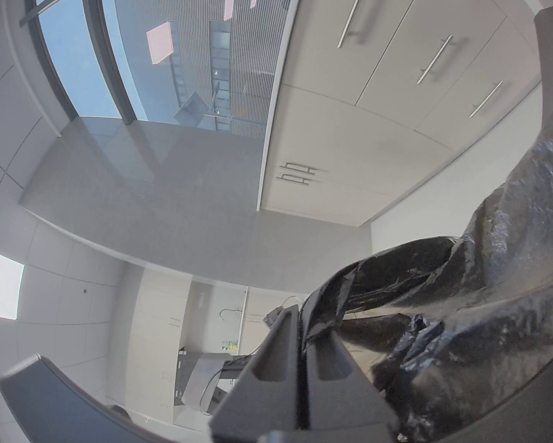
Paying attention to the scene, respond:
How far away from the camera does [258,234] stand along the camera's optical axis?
110.3 centimetres

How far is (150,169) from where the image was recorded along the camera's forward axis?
1.144m

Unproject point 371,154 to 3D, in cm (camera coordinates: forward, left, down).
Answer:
(62.2, -34.8, -24.6)

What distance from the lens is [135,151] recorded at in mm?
1175

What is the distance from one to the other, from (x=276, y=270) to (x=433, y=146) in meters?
0.940

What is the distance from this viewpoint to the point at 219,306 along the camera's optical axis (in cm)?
247.6

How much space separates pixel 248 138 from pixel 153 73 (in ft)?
2.707

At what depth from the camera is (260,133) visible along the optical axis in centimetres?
132.4

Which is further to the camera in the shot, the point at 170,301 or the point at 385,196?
the point at 170,301

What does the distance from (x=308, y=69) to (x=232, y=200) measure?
87.9 centimetres

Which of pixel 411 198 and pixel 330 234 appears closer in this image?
pixel 411 198

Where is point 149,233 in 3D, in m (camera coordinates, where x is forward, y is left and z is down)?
(0.996, 0.732, 0.077)

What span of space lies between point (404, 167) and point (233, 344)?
2.706 m

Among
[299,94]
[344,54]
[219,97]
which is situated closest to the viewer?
[344,54]

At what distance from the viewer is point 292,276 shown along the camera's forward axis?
104.4 centimetres

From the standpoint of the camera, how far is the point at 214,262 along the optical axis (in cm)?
100.6

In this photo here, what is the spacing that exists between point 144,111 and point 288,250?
5.035ft

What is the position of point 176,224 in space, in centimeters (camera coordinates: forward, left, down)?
(104.3, 58.1, 2.4)

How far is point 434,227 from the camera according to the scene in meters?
0.680

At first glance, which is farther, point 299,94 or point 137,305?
point 137,305

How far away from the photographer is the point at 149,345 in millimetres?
1945

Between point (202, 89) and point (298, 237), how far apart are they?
113.2 cm

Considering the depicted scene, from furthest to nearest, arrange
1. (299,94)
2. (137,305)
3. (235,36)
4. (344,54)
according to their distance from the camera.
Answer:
(137,305)
(235,36)
(299,94)
(344,54)
